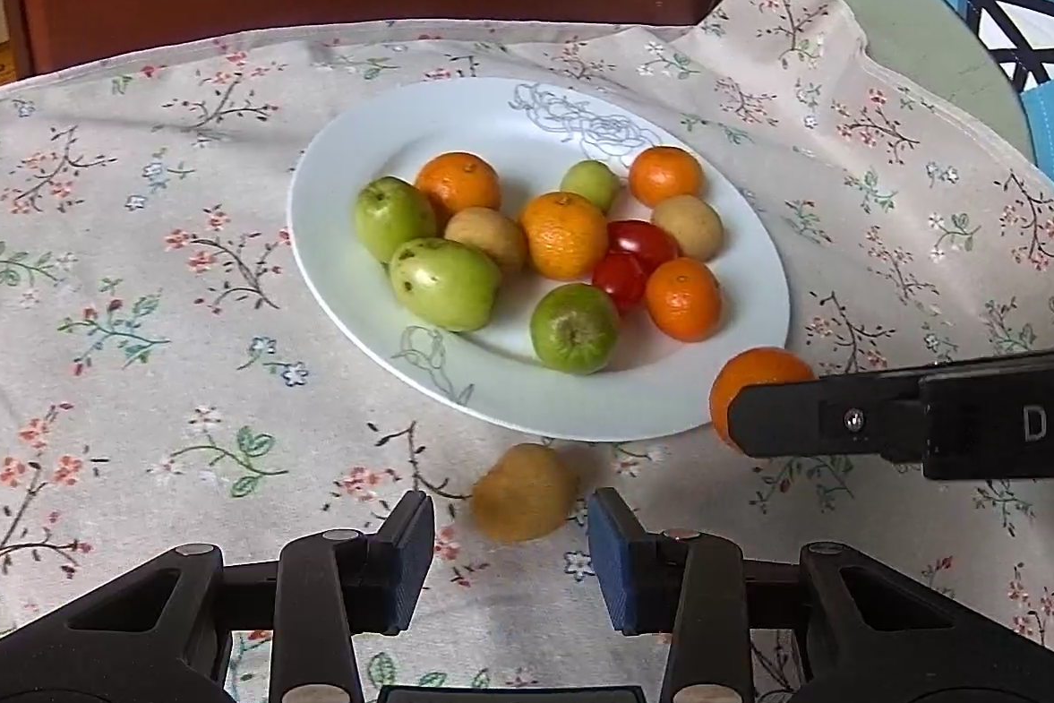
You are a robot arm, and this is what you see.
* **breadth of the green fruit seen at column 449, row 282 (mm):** 35
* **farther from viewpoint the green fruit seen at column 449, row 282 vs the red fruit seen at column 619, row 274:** red fruit
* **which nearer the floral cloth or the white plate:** floral cloth
